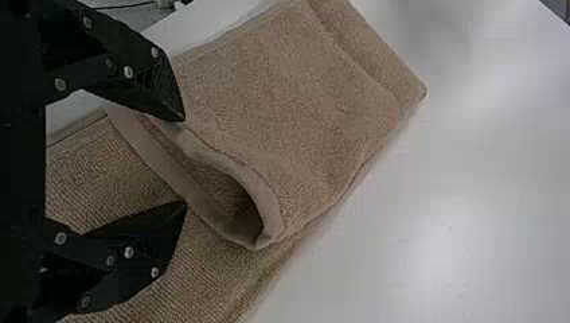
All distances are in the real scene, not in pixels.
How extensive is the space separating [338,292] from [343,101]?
16.8cm

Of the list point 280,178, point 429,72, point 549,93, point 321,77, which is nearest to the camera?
point 280,178

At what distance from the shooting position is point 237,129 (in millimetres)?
232

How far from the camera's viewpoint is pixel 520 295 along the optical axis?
276 millimetres

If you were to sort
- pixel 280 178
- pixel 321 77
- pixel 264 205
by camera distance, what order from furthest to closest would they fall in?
pixel 321 77
pixel 280 178
pixel 264 205

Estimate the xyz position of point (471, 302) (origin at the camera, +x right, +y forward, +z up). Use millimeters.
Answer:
(159, 253, -124)

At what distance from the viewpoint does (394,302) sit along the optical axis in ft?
0.751

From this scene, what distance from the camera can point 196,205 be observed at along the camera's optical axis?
204 millimetres

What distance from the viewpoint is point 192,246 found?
194 mm

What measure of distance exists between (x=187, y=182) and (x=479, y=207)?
0.944 ft

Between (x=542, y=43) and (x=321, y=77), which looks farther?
(x=542, y=43)

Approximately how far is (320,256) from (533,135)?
0.363m

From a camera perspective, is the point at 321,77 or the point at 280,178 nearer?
the point at 280,178

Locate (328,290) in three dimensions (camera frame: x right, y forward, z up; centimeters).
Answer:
(2.9, 21.4, -9.5)

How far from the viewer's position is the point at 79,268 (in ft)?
0.395

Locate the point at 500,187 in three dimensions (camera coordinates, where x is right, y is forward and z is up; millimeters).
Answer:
(238, 325, -31)

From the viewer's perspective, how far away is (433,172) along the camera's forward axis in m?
0.297

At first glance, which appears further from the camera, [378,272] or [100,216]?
[378,272]

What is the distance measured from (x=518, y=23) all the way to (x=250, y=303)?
62.4 centimetres

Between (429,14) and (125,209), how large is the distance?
450 millimetres

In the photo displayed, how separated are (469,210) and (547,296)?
111 millimetres

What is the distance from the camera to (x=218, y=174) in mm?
216

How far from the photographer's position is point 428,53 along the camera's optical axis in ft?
1.226
